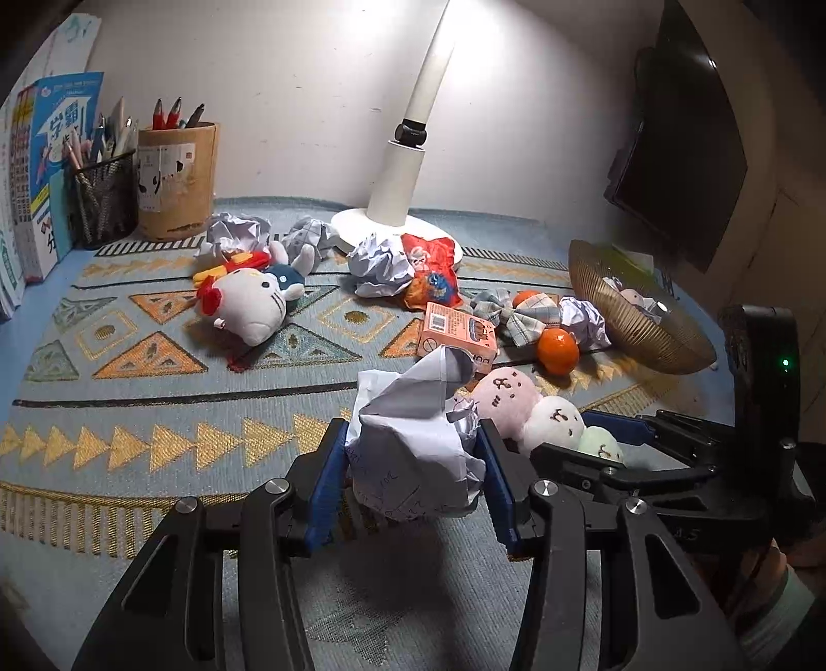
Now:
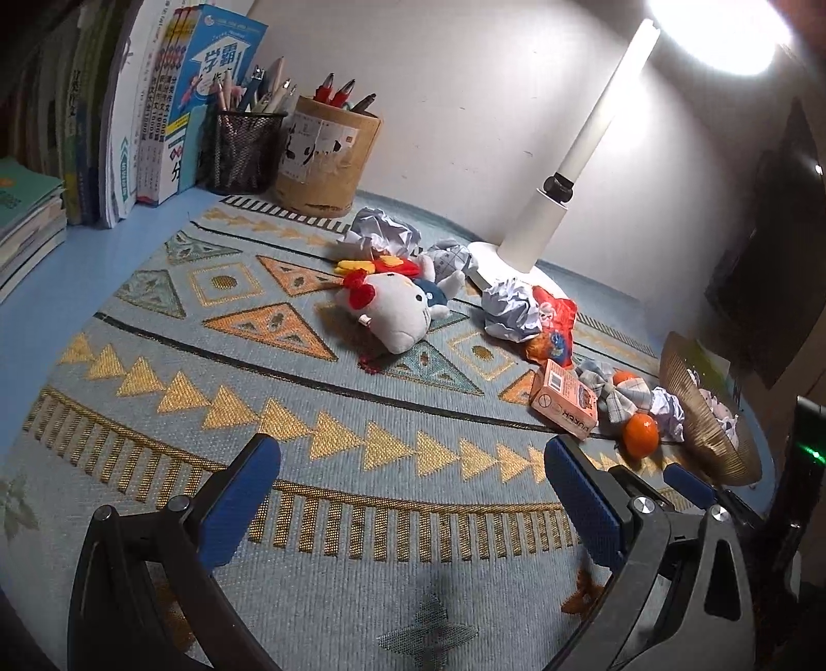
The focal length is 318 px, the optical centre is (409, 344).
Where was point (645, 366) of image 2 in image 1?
[555, 281]
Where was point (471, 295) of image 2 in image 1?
[340, 264]
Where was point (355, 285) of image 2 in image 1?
[204, 294]
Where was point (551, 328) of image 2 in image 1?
[426, 270]
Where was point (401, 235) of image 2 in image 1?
[250, 230]
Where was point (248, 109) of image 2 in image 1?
[99, 159]
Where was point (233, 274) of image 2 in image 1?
[111, 321]
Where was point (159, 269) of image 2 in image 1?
[52, 341]
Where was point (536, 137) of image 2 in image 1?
[380, 91]
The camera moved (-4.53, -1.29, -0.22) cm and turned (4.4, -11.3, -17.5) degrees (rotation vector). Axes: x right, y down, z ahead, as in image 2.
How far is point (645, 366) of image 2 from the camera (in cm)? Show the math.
In image 1: (555, 281)
Lens distortion: too large to triangulate
Depth ≈ 39.8 cm
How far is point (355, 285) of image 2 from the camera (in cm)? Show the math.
In image 1: (204, 294)
Lens distortion: too large to triangulate
Depth ≈ 19.0 cm
